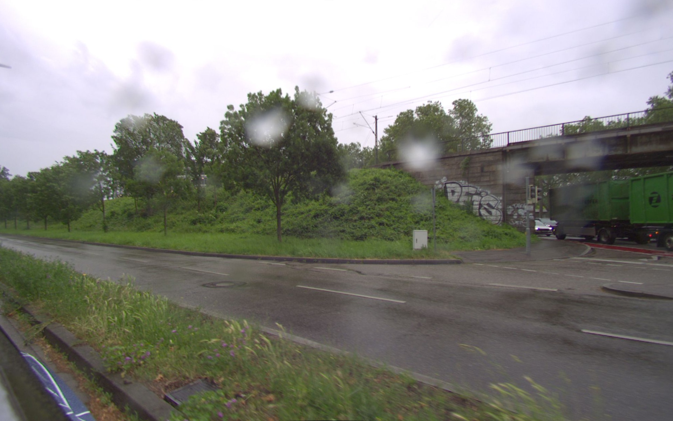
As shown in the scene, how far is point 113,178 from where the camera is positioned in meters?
38.2

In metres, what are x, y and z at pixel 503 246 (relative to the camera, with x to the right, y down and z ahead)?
(9.02, 1.88, 18.34)

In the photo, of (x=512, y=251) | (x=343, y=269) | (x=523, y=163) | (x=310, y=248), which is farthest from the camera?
(x=523, y=163)

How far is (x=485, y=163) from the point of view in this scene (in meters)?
25.2

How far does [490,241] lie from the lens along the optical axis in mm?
19134

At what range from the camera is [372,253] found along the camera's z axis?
14.6 meters

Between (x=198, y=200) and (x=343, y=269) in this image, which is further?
(x=198, y=200)

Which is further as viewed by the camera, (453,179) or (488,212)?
(453,179)

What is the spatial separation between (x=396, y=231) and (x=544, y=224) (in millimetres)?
7751

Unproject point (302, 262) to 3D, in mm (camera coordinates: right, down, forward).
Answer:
(-1247, 2217, 15007)

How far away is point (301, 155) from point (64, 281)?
1286cm

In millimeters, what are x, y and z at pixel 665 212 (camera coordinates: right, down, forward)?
(16419, 132, 17196)

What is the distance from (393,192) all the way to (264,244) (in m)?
10.7

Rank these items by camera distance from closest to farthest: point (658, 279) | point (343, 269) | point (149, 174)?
1. point (658, 279)
2. point (343, 269)
3. point (149, 174)

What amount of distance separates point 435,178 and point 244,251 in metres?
17.0

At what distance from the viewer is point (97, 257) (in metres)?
16.6

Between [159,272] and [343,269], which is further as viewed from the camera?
[343,269]

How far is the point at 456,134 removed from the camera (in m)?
52.1

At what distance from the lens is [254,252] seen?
16.6m

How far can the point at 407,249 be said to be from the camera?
50.8 ft

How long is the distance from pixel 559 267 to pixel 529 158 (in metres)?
14.9

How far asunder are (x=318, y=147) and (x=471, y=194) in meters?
13.7

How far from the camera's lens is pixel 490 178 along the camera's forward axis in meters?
25.0
